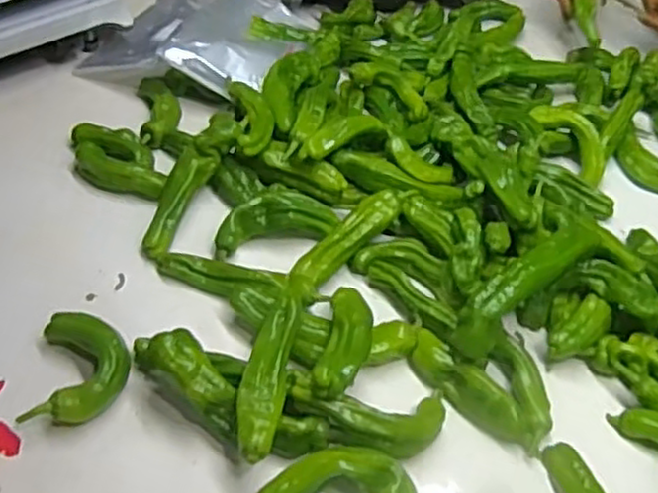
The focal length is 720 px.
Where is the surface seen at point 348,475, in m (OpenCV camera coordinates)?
(0.015, 0.184, 0.598)

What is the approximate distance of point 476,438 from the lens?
666 mm

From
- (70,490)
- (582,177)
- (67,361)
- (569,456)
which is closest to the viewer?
(569,456)

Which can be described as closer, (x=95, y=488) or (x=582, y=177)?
(x=95, y=488)

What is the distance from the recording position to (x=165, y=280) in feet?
2.462

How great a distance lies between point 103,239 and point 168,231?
0.248ft

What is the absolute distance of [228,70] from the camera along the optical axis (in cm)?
89.8

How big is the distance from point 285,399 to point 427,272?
227 millimetres

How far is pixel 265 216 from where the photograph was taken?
30.49 inches

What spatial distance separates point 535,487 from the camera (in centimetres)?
63.0

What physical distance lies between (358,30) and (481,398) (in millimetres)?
601

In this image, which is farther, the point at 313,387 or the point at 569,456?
the point at 313,387

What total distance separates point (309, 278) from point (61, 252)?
27.2 centimetres

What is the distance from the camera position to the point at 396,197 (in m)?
0.782

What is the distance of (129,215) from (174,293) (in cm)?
11.4

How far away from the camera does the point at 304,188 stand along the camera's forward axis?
808 millimetres

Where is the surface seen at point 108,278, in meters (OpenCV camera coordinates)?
(-0.231, 0.032, 0.750)

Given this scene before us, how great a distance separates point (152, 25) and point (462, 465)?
29.32 inches

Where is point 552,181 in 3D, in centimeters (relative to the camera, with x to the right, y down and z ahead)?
(26.4, -7.9, 85.1)

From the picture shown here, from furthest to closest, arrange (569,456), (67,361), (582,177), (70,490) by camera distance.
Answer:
1. (582,177)
2. (67,361)
3. (70,490)
4. (569,456)

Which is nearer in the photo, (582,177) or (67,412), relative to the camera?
(67,412)

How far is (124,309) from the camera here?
72.5 cm

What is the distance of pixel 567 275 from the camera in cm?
74.1
